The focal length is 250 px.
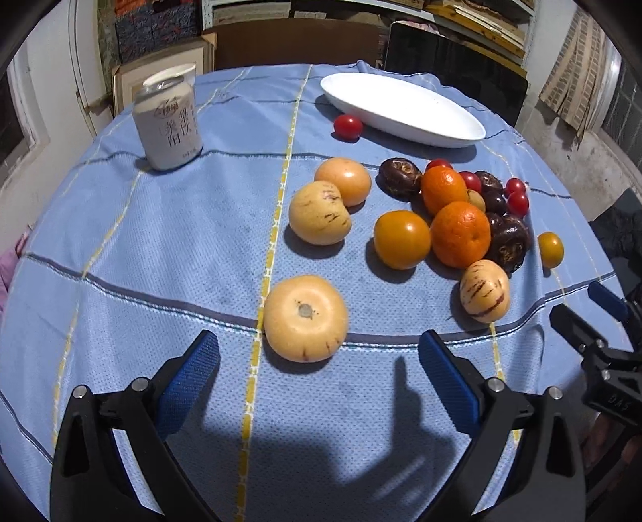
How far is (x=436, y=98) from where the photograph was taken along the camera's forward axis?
0.342 metres

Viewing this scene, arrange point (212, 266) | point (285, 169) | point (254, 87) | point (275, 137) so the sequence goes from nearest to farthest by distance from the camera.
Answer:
point (212, 266) → point (285, 169) → point (275, 137) → point (254, 87)

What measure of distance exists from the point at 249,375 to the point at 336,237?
0.095 metres

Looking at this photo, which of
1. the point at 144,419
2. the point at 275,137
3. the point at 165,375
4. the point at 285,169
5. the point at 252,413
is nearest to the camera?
the point at 144,419

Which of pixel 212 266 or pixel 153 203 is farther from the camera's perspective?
pixel 153 203

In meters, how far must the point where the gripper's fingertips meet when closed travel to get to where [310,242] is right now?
0.054

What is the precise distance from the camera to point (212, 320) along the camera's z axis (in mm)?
133

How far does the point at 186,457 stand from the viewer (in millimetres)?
87

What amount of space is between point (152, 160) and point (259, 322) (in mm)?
202

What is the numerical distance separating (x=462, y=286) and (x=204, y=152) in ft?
0.879

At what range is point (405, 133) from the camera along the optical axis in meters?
0.235

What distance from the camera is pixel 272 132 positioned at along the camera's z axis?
0.821 ft

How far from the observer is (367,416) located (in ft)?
0.361

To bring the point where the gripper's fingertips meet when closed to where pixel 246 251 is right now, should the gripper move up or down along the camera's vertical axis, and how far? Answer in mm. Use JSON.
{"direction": "up", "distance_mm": 43}

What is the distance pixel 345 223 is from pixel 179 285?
0.113 m

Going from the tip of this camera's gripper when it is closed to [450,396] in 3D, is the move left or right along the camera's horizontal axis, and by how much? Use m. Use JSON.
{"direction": "right", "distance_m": 0.050}

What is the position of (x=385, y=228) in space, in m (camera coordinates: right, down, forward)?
(0.041, -0.022, 0.143)

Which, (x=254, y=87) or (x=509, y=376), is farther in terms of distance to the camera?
(x=254, y=87)

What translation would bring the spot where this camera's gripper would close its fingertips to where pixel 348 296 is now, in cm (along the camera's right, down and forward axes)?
(1.9, -1.6, 1.9)

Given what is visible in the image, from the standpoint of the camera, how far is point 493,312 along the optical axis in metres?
0.120

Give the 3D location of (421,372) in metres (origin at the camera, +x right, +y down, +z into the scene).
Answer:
(0.060, 0.062, 0.124)

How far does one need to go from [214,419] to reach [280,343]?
0.059m

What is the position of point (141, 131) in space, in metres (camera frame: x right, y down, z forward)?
(-0.167, -0.126, 0.164)

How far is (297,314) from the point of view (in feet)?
0.355

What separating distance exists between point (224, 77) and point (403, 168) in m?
0.497

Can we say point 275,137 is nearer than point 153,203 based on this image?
No

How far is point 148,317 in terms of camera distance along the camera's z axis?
12.8 centimetres
